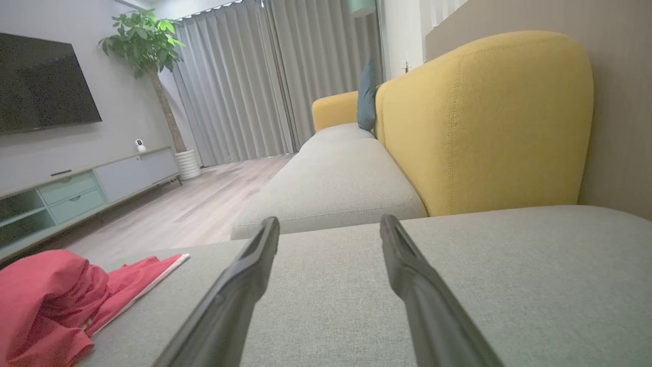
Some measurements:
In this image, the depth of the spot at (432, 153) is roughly 59cm.
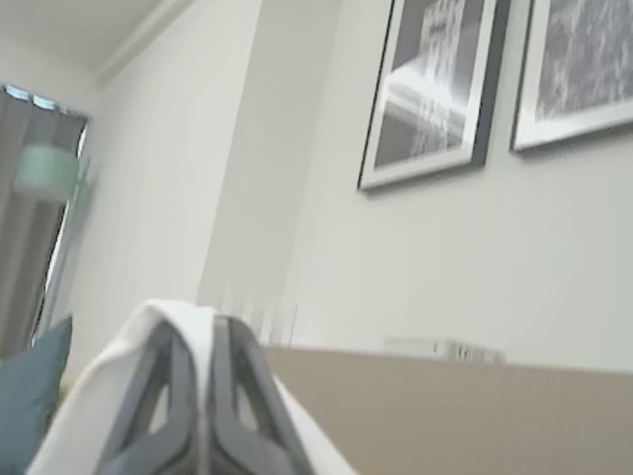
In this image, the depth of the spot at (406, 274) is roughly 174cm.
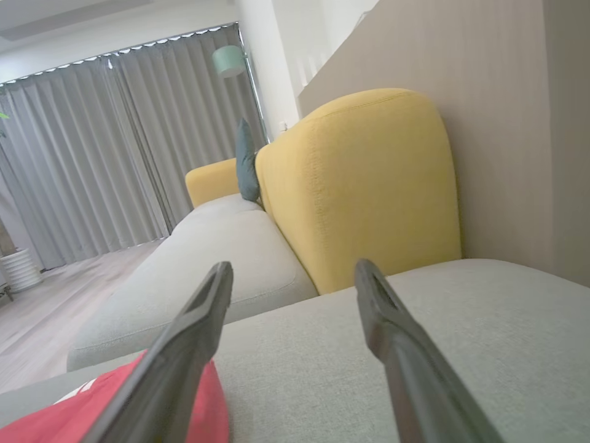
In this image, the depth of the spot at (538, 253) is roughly 49cm.
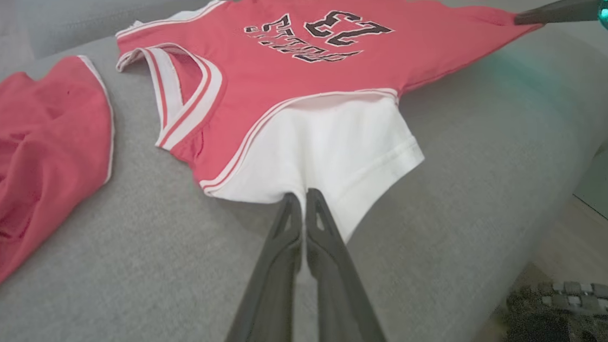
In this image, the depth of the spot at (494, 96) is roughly 31cm.
